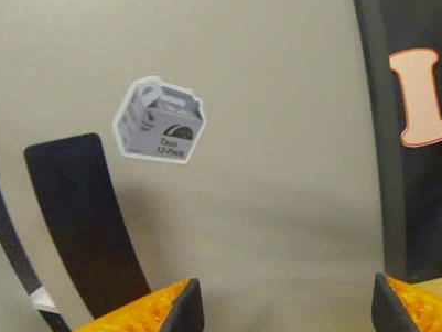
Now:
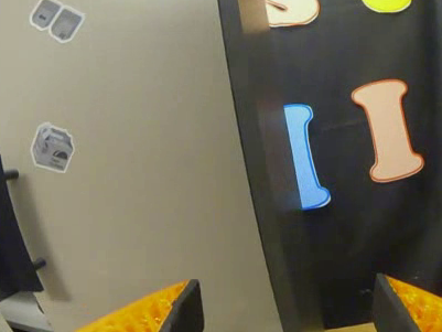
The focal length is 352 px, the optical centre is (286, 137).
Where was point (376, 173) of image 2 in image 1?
[406, 138]
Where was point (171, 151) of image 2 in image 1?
[318, 118]
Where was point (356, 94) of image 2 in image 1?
[392, 60]
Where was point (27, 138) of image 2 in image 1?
[128, 103]
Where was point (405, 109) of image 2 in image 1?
[435, 78]
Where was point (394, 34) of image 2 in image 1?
[426, 5]
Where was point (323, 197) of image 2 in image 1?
hidden
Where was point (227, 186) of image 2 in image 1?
[372, 153]
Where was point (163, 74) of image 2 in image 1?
[312, 38]
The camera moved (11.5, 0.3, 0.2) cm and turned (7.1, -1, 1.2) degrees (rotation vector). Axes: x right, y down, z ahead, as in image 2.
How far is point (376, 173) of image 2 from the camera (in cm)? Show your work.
In image 1: (406, 138)
Lens distortion: too large to triangulate
Depth by eye ≈ 94.9 cm
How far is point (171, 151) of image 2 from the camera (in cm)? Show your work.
In image 1: (318, 118)
Lens distortion: too large to triangulate
Depth by eye ≈ 25.5 cm
